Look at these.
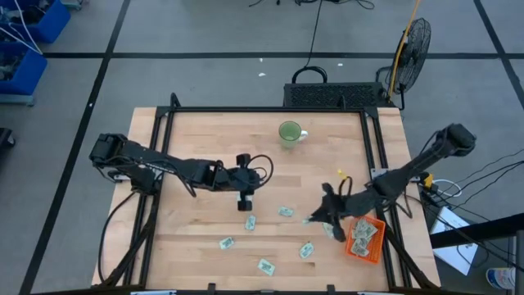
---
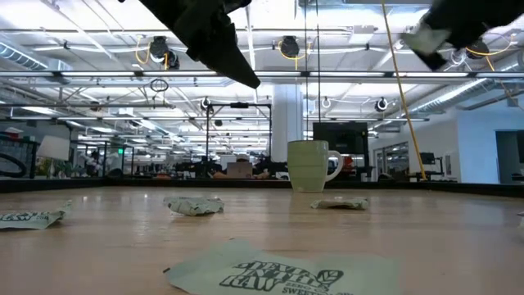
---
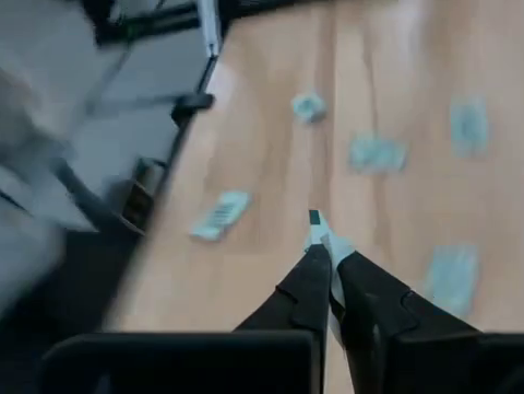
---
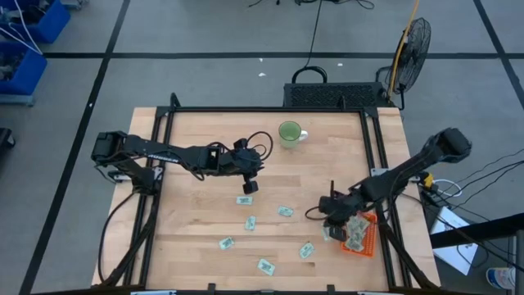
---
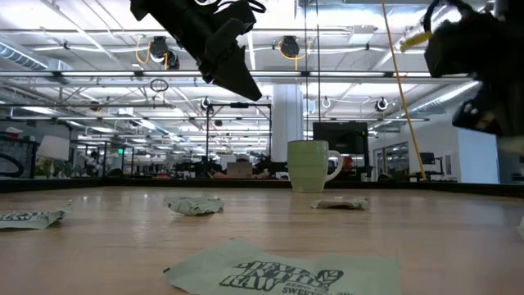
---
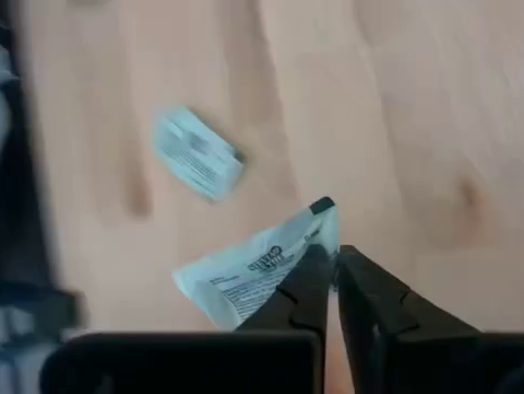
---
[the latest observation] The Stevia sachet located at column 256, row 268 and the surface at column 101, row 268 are 15.8 cm apart.
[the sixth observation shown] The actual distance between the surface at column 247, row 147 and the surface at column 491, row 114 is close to 11.1 cm.
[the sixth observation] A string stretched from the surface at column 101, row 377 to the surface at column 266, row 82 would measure 16.0 cm.
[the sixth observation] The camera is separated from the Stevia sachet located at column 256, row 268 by 11.6 cm.
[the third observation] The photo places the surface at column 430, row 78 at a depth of 37.0 cm.
